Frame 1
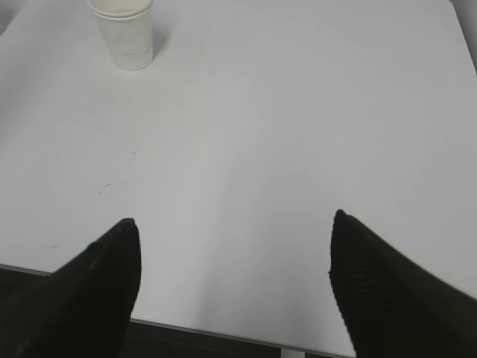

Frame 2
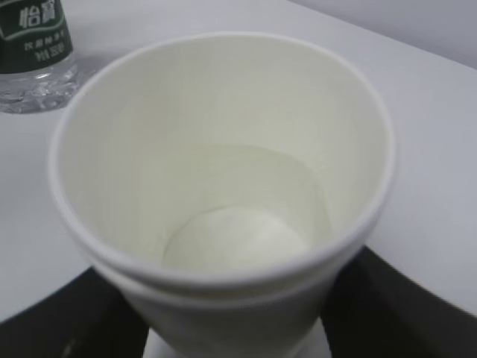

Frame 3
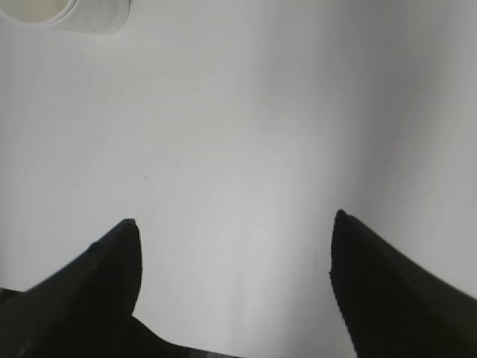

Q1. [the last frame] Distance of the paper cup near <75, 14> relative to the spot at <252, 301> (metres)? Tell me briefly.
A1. Somewhere around 0.278 meters.

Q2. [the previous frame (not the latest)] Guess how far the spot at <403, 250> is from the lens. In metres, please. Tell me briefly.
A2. Maybe 0.163 meters.

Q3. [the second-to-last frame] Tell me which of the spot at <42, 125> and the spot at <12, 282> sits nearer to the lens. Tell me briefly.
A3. The spot at <12, 282> is the nearer one.

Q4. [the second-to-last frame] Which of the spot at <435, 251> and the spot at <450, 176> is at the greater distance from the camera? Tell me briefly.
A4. The spot at <450, 176> sits farther back.

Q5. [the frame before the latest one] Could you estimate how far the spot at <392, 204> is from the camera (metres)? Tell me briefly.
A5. It's about 0.187 meters away.

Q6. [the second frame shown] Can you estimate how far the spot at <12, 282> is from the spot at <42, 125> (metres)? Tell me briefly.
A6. Just about 0.115 meters.

